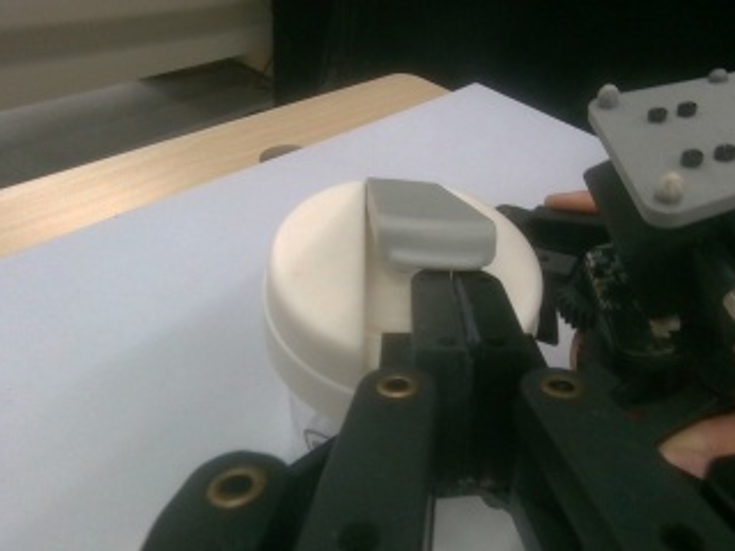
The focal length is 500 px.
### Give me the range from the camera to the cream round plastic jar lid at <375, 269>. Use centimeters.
Somewhere near 11.9 cm.

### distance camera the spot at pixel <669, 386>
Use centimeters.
12.5 cm.

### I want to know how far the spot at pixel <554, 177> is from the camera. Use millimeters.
The depth is 416 mm.

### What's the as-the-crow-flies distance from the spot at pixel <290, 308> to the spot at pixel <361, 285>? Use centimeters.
Roughly 2.4 cm in a straight line.

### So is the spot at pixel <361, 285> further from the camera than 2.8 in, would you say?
yes

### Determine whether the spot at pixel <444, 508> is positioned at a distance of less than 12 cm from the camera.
no

